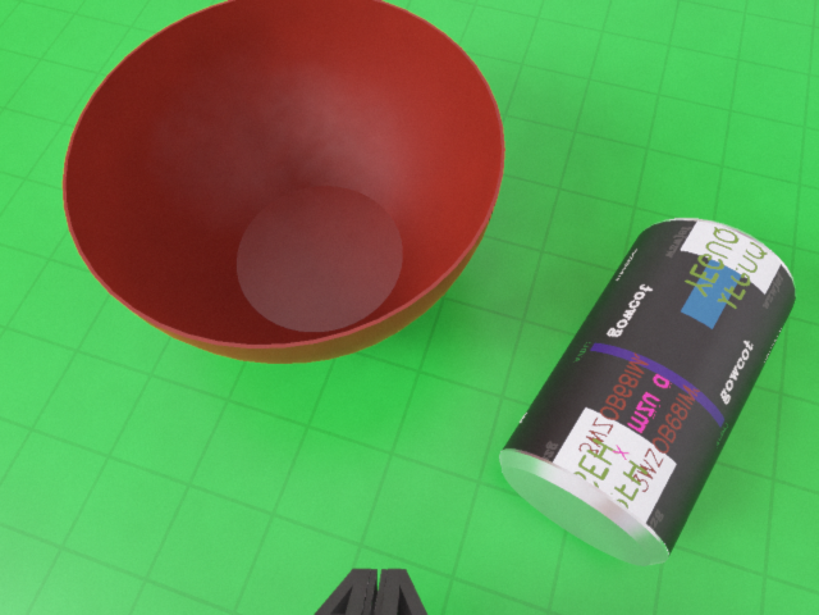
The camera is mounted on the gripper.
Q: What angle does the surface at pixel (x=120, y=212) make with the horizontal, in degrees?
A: 71°.
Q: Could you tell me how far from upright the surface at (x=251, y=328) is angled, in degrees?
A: 37°.
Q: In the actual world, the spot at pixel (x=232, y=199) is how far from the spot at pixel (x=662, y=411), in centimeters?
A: 21.6 cm.
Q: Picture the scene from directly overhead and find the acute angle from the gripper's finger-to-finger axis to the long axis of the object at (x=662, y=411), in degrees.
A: 55°.
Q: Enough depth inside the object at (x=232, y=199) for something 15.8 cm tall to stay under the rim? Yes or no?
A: No.
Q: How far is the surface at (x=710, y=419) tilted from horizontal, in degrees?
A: 38°.
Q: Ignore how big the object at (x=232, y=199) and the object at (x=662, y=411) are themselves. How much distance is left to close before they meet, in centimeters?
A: 5.2 cm.
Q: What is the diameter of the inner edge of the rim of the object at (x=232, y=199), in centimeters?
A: 15.8 cm.
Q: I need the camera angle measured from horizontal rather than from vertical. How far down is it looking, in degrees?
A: 66°.
